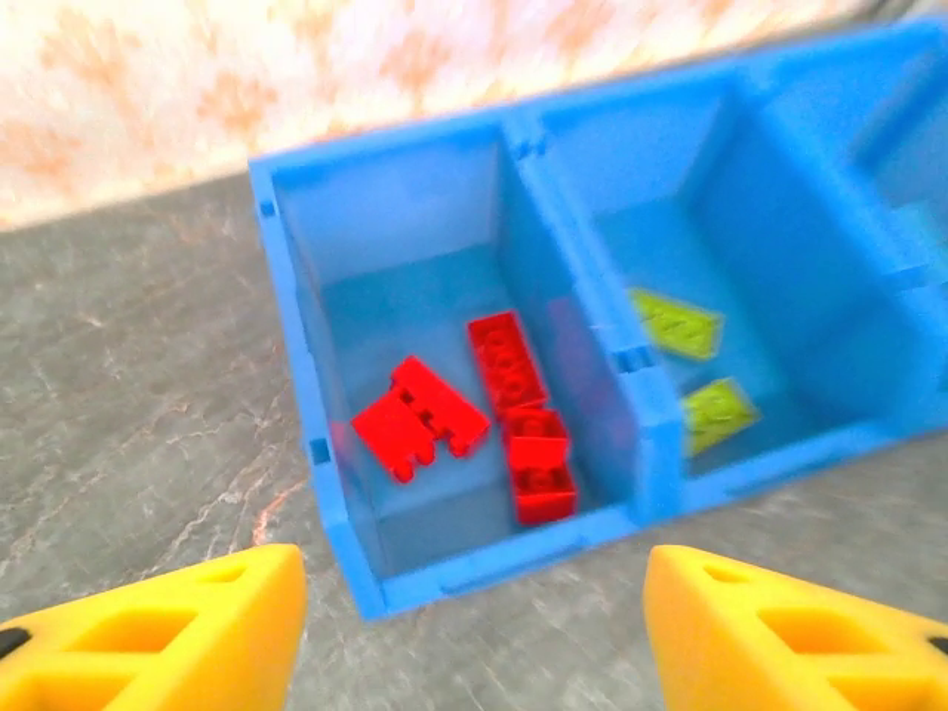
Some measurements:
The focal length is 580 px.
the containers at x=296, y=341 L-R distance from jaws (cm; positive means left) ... 8.2
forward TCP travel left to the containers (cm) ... 17.3
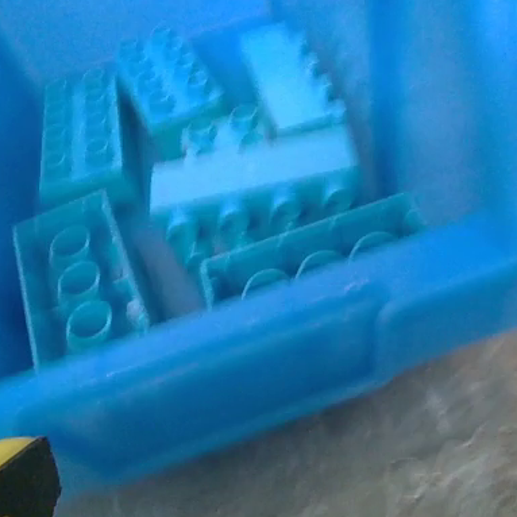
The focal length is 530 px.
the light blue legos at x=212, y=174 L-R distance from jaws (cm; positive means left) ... 3.1
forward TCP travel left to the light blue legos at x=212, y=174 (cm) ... 9.1
